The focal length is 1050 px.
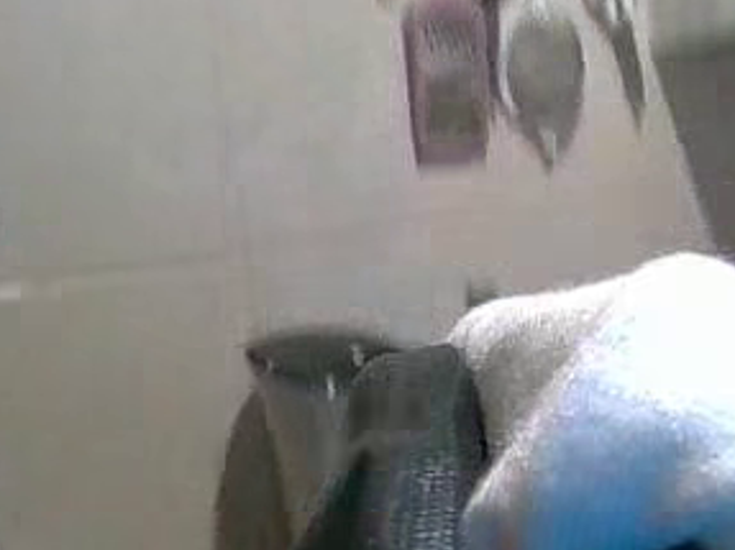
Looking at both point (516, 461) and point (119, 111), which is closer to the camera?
point (516, 461)

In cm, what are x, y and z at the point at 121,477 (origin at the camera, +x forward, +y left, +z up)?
(84.5, 20.0, -16.7)

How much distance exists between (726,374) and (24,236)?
80.4cm

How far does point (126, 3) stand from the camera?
2.799 feet

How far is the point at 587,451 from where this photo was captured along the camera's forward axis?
0.06 m

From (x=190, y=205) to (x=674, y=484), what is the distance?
83.5 cm

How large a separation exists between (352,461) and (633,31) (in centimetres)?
110.9

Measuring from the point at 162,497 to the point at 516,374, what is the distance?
2.692 ft

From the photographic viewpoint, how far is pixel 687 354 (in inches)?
2.64

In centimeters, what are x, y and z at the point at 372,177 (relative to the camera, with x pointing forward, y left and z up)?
(95.6, -0.4, 8.5)

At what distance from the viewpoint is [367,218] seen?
0.95 meters

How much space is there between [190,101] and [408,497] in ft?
2.75

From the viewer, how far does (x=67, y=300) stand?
0.83m

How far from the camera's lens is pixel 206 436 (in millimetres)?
880

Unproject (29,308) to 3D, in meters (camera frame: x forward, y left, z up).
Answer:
(0.814, 0.262, -0.028)

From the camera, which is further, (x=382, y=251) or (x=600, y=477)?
(x=382, y=251)

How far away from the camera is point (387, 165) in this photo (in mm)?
964

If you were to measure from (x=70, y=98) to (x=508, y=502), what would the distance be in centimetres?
82.1

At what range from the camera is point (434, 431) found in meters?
0.07

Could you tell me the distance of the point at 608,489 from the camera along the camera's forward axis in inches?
2.41
